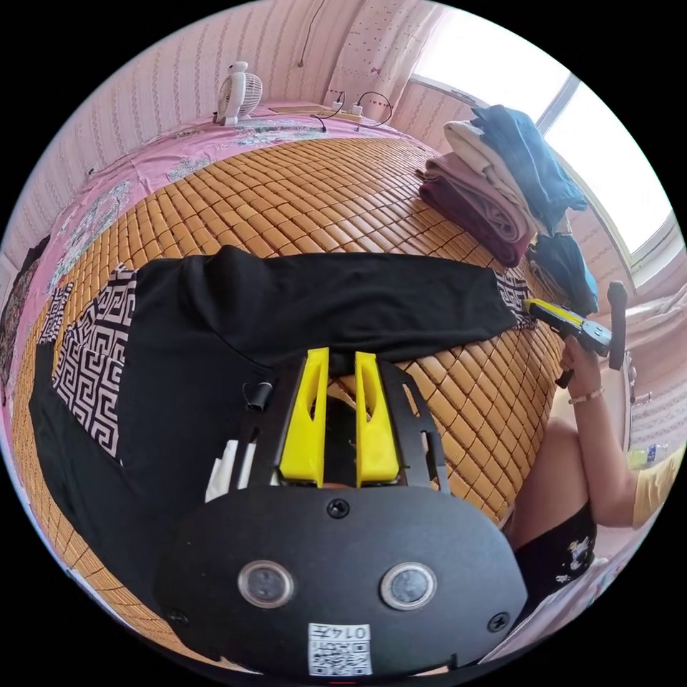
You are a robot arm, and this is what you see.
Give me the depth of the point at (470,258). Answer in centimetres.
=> 35.3cm
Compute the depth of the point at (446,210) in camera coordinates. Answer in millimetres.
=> 383mm
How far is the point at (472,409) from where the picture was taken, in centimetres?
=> 24.3cm
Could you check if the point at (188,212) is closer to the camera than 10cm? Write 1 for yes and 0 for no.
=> 0
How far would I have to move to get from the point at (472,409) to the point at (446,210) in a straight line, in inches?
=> 17.6in
